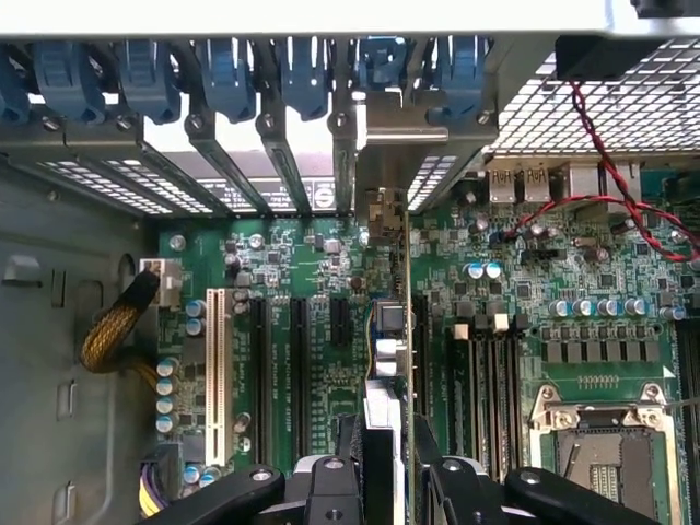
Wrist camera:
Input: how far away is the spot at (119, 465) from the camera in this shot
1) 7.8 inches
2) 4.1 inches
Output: 1
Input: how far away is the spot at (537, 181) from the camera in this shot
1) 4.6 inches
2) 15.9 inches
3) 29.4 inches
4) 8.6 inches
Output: 4
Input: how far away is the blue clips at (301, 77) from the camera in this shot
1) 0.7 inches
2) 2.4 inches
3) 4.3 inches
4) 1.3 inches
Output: 3
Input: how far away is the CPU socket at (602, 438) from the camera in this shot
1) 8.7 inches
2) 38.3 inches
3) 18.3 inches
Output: 1
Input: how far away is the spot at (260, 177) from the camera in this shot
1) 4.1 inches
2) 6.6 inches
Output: 2
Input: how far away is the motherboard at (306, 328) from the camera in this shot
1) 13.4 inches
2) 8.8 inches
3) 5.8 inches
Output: 2
